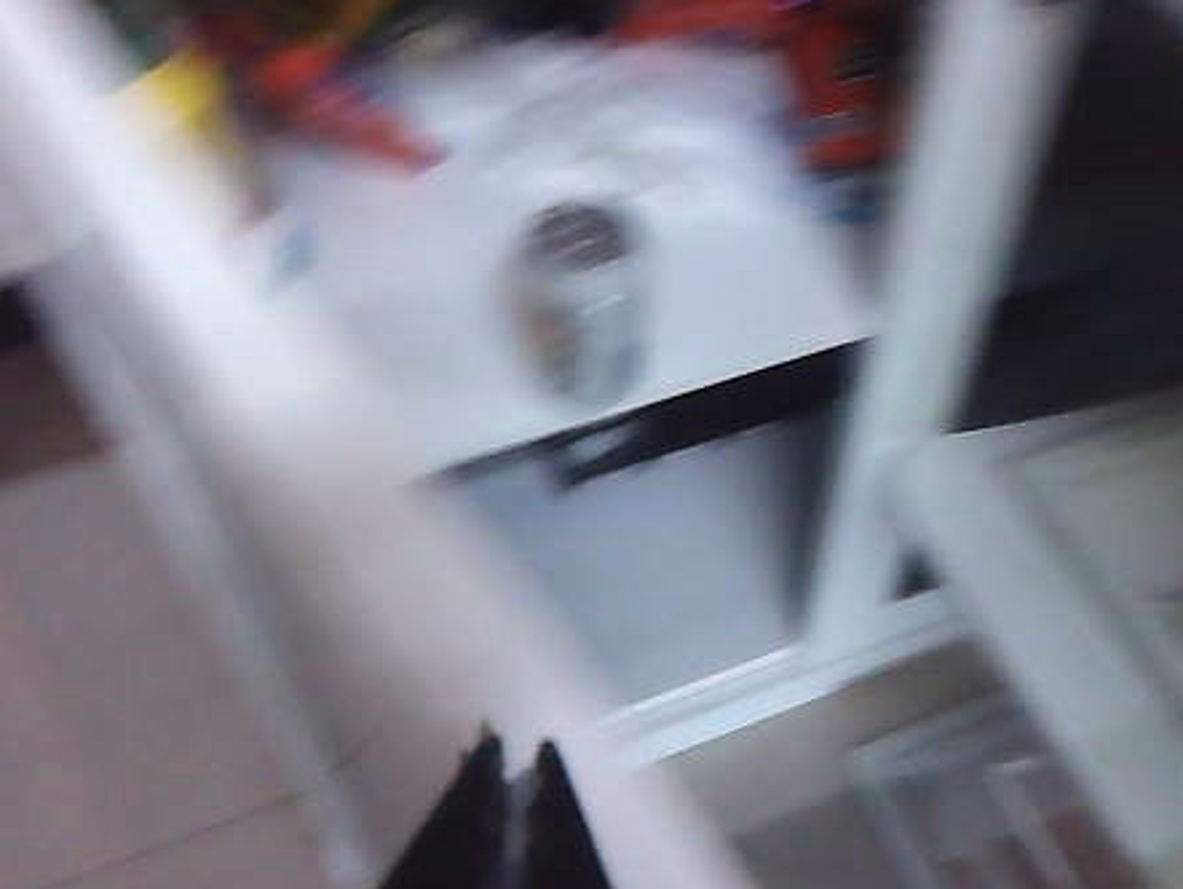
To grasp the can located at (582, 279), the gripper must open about 65 millimeters.
